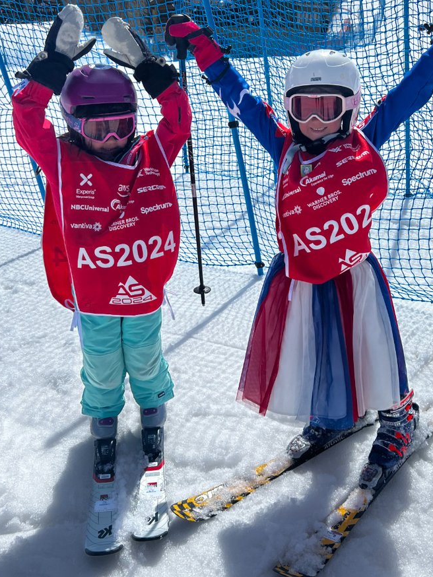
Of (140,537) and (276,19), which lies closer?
(140,537)

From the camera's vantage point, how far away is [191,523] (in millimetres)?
2509

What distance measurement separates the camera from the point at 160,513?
249 centimetres

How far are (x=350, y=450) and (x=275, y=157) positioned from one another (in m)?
1.51

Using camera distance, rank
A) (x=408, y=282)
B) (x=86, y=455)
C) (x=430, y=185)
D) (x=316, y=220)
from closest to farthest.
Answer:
(x=316, y=220) < (x=86, y=455) < (x=408, y=282) < (x=430, y=185)

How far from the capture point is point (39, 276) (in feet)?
15.4

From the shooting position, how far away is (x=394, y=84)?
6.12m

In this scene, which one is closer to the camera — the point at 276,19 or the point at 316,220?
the point at 316,220

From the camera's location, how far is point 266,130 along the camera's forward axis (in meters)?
2.48

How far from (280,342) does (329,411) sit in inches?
14.7

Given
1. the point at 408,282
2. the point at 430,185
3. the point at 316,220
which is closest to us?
the point at 316,220

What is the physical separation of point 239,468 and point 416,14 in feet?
13.1

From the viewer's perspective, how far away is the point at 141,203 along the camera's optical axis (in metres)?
2.39

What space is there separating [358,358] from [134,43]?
1733 millimetres

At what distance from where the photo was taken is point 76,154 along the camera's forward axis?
7.75ft

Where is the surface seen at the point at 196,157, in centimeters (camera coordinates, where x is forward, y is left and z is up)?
(726, 27, 174)

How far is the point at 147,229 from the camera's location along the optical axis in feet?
7.93

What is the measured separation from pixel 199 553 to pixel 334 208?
5.07 feet

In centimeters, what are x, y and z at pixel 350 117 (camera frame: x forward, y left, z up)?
(222, -55, 70)

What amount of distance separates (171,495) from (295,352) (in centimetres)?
92

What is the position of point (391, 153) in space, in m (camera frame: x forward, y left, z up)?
(6.10, -1.98, 1.53)

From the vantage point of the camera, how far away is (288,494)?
2594 mm

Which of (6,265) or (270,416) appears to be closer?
(270,416)
